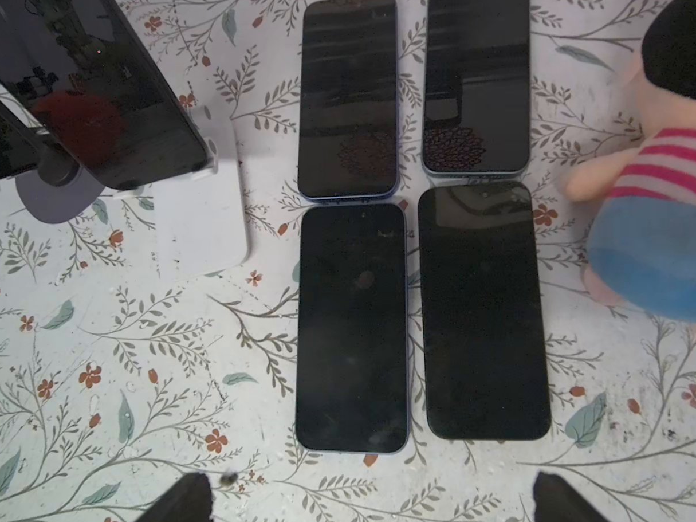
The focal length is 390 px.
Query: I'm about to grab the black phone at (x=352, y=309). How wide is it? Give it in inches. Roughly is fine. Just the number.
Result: 3
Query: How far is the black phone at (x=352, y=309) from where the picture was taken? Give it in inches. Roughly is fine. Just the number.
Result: 10
